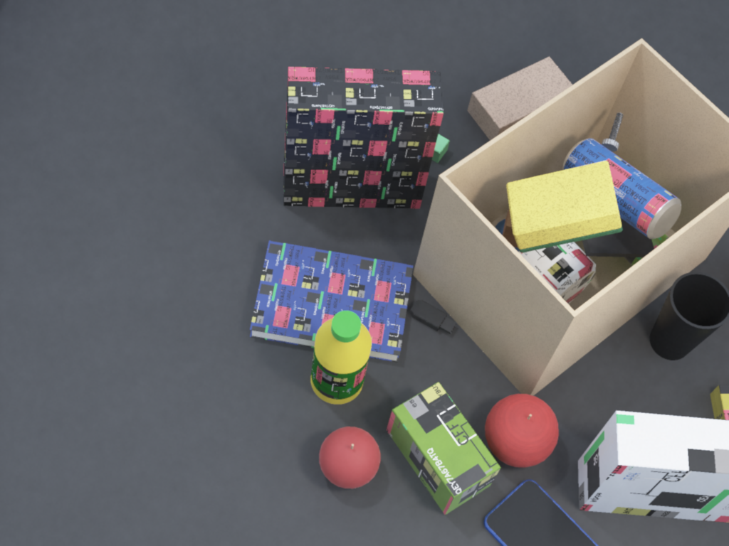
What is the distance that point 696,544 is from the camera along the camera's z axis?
1283 millimetres

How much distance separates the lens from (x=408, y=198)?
56.12 inches

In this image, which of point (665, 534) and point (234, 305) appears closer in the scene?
point (665, 534)

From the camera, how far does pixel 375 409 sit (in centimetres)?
132.3

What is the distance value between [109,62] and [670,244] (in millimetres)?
741

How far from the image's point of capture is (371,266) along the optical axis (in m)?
1.383

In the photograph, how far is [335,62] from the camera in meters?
1.539

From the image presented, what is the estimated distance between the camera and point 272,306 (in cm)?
134.8

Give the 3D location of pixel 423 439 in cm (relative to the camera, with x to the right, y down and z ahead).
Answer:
(6.2, 17.4, 124.2)

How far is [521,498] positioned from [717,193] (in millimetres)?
413

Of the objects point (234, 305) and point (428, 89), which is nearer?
point (428, 89)

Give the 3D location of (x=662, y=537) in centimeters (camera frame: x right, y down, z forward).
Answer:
(32.1, 28.5, 128.3)

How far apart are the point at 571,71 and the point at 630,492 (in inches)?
23.52

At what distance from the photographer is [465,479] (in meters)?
1.226

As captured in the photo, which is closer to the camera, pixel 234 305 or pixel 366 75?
pixel 366 75

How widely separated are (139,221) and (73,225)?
76 millimetres

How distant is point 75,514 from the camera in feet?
4.071
